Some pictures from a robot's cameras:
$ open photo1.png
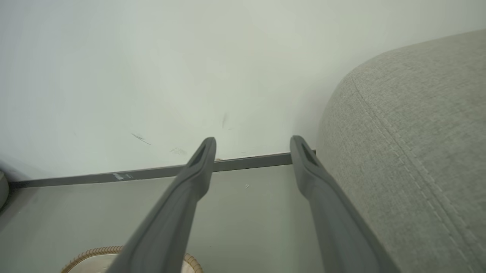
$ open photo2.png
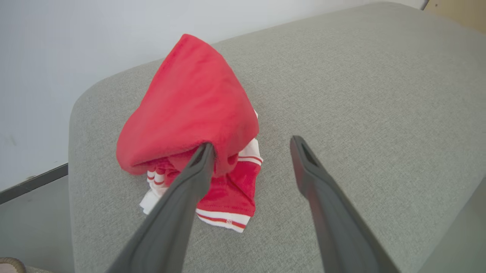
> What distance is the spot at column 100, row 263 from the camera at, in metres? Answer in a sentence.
The spot at column 100, row 263 sits 0.131 m from the camera.
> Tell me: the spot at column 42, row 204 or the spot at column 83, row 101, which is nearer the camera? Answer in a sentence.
Of the spot at column 42, row 204 and the spot at column 83, row 101, the one in front from the camera's view is the spot at column 83, row 101.
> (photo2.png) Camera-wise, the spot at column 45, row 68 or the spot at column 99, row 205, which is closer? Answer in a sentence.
For the spot at column 45, row 68 versus the spot at column 99, row 205, closer to the camera is the spot at column 99, row 205.
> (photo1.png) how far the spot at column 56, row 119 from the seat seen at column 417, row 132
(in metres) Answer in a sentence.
Measured point to point, the spot at column 56, row 119 and the seat seen at column 417, row 132 are 0.731 m apart.
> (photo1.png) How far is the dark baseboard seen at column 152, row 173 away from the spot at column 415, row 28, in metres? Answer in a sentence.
Measured in 3D, the distance from the dark baseboard seen at column 152, row 173 to the spot at column 415, row 28 is 0.737 m.
